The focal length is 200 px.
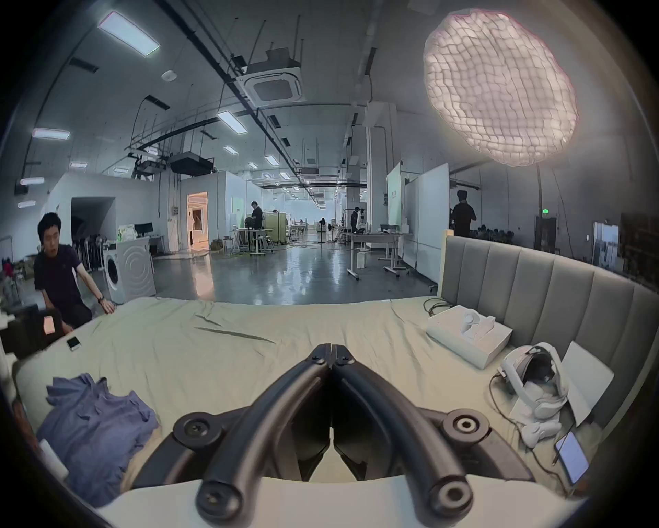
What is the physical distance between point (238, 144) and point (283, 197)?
2.829 m

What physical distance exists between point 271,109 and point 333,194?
12.356 feet

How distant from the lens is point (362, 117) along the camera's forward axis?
17.583 ft

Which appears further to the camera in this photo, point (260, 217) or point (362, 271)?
point (260, 217)

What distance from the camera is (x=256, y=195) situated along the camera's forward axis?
22.516ft

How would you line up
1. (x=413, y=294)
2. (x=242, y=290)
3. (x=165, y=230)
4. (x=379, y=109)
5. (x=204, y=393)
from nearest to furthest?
(x=204, y=393), (x=413, y=294), (x=242, y=290), (x=379, y=109), (x=165, y=230)

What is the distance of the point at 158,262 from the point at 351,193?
6.931 meters

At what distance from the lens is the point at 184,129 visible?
335.9 centimetres

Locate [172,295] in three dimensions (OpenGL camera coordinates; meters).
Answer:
(-2.306, -0.457, -2.263)

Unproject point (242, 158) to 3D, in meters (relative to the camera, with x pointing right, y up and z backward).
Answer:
(-3.461, 4.240, -6.613)

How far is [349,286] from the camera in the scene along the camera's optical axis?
2.811m

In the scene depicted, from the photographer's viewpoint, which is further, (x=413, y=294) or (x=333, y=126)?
(x=333, y=126)

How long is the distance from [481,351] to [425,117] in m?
7.587

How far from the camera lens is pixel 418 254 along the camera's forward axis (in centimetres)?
337.5

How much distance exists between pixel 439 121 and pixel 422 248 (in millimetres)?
5549

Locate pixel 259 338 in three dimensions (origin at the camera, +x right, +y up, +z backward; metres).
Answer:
(-0.256, -0.273, -0.663)

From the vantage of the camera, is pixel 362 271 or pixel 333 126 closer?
pixel 362 271

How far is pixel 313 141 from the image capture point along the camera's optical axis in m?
6.681

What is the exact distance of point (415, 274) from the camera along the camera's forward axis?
3457mm

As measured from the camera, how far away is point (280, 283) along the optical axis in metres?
3.057

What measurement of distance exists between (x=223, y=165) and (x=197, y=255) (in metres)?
3.718

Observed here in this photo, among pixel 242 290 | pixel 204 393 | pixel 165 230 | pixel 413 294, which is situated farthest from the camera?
pixel 165 230

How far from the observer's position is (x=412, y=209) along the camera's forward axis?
11.756 feet
